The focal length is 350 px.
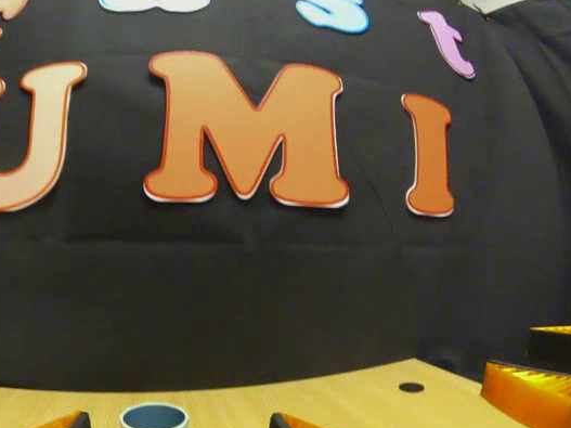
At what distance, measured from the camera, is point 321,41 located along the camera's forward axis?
637 millimetres

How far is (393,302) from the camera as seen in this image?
0.673m

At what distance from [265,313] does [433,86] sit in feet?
2.244

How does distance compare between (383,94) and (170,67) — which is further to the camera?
(383,94)

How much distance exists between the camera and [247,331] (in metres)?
0.587

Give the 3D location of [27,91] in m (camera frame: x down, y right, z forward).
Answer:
(-0.280, -0.428, 0.463)

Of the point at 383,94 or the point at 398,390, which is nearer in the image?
the point at 398,390

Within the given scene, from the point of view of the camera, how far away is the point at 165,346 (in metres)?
0.541

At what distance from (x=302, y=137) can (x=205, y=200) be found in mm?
219

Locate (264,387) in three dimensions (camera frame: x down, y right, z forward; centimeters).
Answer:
(35.6, -1.9, 56.6)

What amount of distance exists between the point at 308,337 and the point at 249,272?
18.9 cm

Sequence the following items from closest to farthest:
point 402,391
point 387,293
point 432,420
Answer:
point 432,420 → point 402,391 → point 387,293

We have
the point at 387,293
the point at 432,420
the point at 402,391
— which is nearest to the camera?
the point at 432,420

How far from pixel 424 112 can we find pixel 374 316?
494 mm

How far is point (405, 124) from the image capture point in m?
0.679

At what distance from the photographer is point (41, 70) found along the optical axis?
0.466 metres

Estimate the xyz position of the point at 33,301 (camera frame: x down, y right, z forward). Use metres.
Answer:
(0.166, -0.433, 0.466)

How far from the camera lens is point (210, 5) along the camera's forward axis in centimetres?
57.4

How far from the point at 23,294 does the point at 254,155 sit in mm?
496

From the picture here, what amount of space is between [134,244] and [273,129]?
1.075 ft

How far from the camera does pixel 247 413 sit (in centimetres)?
46.1

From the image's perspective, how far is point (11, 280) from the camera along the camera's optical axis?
0.453m
